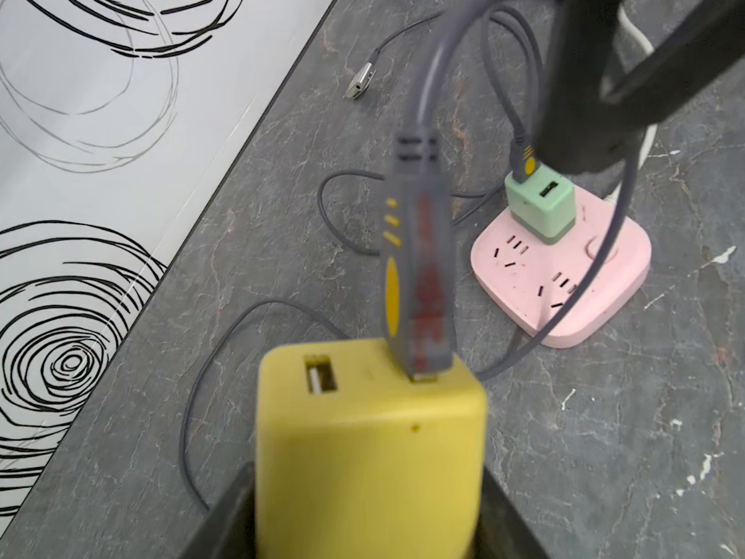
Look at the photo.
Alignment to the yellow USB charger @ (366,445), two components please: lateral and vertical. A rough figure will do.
Relative to where the gripper currently aims, the yellow USB charger @ (366,445) lies 0.00 metres right and 0.03 metres up.
